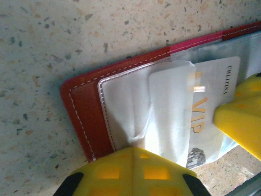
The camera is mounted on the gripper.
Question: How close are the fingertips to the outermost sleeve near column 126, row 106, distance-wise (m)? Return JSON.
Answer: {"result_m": 0.032}

